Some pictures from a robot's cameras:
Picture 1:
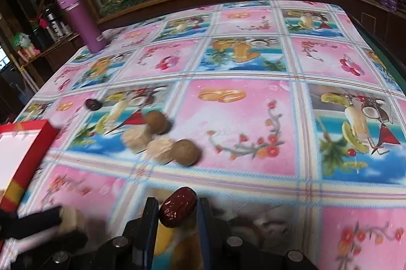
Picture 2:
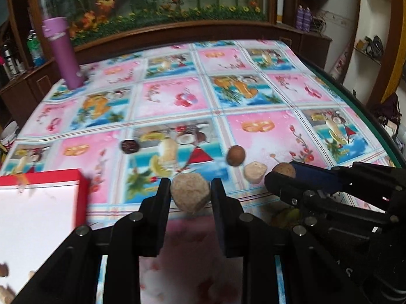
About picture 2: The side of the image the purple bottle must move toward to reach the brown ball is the right.
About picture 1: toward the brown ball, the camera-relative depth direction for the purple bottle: closer
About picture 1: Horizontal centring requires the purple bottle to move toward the right.
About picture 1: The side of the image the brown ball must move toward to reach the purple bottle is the left.
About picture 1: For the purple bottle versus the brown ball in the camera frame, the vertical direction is up.
